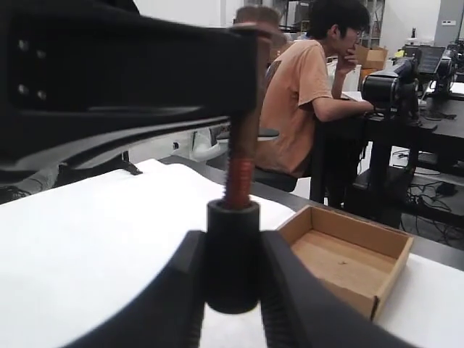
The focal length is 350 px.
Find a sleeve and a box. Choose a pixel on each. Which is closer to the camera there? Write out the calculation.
Sleeve: pixel (313, 87), depth: about 142.6 cm
Box: pixel (357, 257), depth: about 50.8 cm
Depths: 50.8 < 142.6
Answer: box
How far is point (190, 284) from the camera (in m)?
0.083
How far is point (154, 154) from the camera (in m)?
3.268
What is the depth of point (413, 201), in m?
2.301
